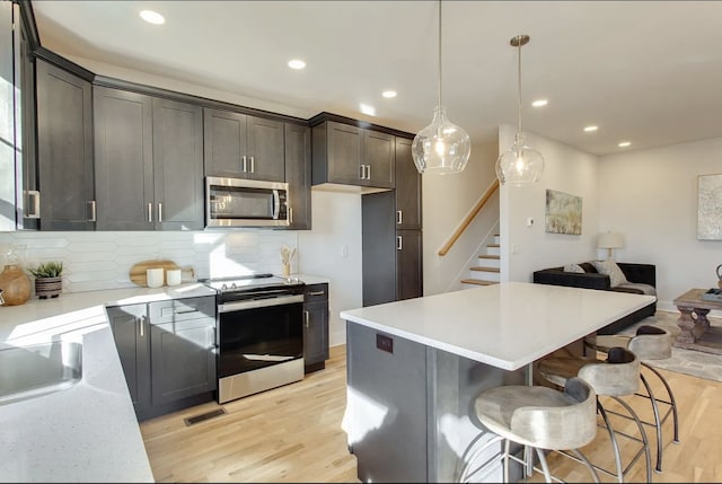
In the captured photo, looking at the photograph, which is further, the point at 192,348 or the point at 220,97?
the point at 220,97

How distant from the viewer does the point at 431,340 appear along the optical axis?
1173 millimetres

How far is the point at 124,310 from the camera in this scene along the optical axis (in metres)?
2.31

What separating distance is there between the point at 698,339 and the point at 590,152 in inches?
124

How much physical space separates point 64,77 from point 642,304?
3645mm

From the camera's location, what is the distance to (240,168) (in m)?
3.03

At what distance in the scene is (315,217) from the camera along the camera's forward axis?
12.6 ft

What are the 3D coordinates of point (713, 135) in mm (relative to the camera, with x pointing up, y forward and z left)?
(1464, 5031, -4866)

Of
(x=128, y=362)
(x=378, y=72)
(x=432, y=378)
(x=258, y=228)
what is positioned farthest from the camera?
(x=258, y=228)

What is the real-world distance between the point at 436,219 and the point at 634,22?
2.91 metres

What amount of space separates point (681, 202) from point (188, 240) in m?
6.79

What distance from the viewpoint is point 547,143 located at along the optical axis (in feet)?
16.1

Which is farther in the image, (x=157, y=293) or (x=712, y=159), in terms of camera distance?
(x=712, y=159)

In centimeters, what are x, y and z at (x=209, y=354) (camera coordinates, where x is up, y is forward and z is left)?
(-81, 262, 109)

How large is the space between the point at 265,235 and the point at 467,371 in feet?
8.70

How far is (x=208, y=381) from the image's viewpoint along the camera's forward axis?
260 cm

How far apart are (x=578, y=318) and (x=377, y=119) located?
2.91 meters

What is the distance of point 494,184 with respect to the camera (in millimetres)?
5492

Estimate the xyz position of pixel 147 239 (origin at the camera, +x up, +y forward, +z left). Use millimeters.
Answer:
(18, 2885, 1692)

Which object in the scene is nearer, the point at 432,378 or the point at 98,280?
the point at 432,378

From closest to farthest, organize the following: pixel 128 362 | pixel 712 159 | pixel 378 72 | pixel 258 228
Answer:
pixel 128 362, pixel 378 72, pixel 258 228, pixel 712 159

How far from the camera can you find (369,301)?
13.5 feet

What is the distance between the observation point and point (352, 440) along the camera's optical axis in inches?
31.6
